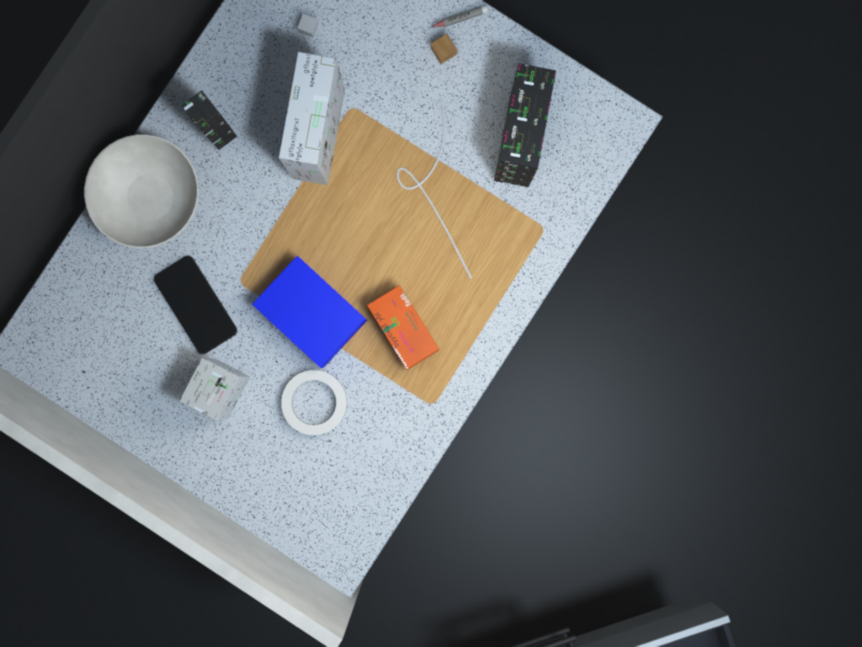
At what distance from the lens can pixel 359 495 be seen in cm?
210.1

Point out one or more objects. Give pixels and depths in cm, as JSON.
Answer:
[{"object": "block", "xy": [308, 25], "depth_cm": 211.1}]

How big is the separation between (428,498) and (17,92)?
4.271 ft

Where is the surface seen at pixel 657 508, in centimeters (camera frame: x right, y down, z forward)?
(50.4, 41.1, 275.6)

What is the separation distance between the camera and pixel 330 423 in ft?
6.832

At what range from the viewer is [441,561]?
2751mm

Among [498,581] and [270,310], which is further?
[498,581]

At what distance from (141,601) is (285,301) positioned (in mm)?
1035

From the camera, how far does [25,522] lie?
2755 millimetres

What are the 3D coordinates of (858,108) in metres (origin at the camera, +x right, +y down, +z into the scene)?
(0.964, -0.485, 2.798)

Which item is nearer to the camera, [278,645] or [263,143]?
[263,143]

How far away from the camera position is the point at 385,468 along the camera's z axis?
210.3 centimetres

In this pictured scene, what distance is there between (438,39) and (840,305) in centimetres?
121.0

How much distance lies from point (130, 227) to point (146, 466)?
404 millimetres

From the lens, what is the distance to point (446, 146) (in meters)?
2.128

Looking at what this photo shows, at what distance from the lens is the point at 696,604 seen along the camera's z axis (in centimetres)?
223.3

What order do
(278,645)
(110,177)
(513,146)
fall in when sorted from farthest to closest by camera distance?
1. (278,645)
2. (110,177)
3. (513,146)

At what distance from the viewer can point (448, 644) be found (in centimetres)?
274.2
